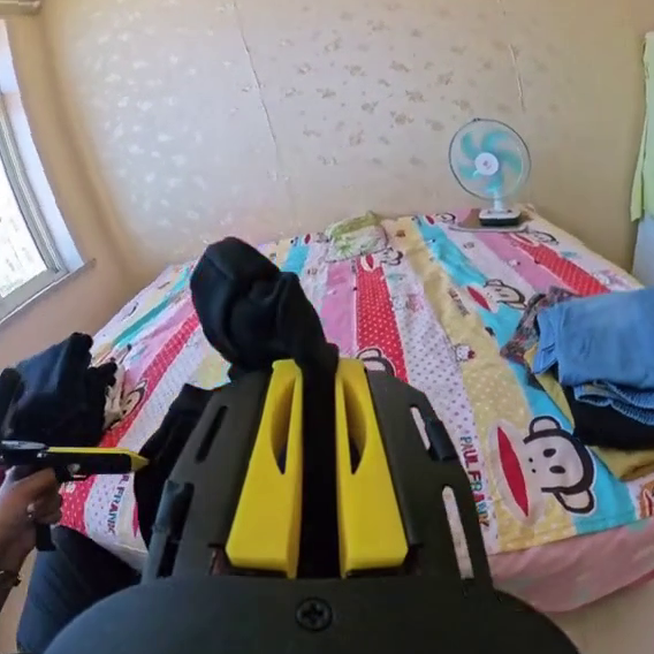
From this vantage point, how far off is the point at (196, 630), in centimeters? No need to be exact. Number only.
3
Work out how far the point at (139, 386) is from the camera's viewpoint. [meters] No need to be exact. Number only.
0.74
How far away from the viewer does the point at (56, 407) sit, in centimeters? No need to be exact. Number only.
52
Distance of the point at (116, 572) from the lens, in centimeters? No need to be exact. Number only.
38
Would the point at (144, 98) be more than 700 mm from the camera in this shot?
yes
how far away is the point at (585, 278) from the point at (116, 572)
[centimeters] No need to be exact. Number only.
128
